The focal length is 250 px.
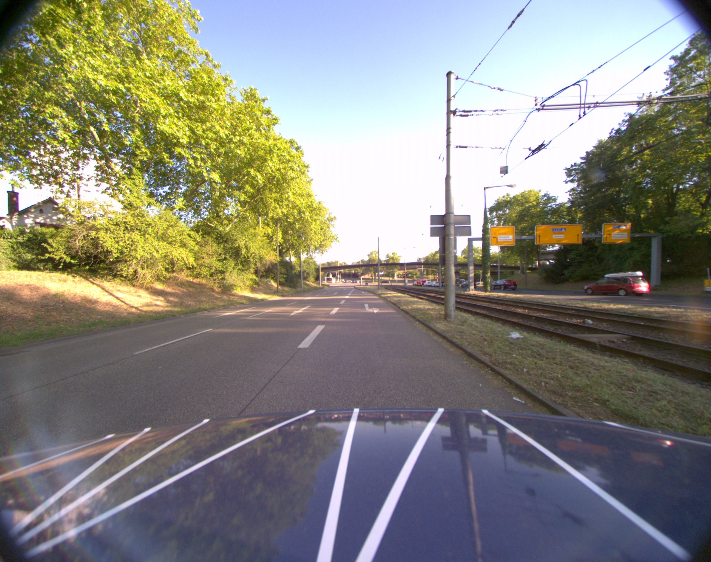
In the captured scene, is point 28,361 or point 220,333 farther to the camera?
point 220,333

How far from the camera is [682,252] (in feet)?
83.6

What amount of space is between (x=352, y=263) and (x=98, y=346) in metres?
73.1

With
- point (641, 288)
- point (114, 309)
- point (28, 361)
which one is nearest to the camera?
point (28, 361)

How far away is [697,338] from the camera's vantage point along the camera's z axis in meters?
6.21

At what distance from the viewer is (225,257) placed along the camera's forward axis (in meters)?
24.6

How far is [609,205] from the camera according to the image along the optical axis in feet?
103

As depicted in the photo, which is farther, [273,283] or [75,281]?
[273,283]

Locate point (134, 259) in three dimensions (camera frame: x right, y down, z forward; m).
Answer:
(-13.85, -1.50, 15.55)

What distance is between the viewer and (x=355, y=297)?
25348mm

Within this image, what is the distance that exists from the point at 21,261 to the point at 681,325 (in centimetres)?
3163

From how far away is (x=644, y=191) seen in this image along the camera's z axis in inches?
1042

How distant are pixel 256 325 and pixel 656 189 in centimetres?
3661

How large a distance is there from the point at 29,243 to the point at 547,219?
53543 millimetres

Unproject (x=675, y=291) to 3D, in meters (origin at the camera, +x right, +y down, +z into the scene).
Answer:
(29.97, 0.71, 23.47)

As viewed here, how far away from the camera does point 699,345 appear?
6.00 metres

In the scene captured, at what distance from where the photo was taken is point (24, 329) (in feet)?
27.7

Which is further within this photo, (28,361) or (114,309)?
(114,309)

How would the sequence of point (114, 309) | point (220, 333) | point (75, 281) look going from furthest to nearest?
point (75, 281)
point (114, 309)
point (220, 333)

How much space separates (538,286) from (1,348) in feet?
177

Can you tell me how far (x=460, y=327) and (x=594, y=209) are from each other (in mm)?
39044

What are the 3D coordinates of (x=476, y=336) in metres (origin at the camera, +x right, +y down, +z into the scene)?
(3.06, 1.33, 6.36)

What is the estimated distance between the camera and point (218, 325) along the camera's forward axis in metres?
10.4
